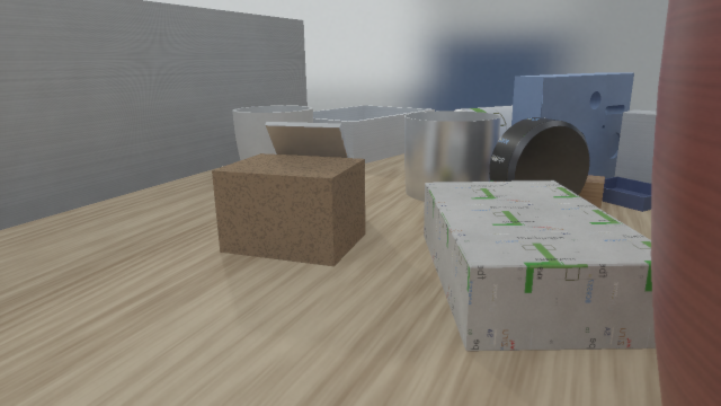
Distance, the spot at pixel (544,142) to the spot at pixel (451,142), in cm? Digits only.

8.5

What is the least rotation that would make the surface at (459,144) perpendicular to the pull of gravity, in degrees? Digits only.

89

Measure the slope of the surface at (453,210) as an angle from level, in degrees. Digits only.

0

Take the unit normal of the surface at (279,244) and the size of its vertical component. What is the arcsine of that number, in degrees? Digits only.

0

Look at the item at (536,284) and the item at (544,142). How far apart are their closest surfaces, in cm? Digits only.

2.8

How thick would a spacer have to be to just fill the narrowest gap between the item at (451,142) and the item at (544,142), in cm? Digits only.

2.9

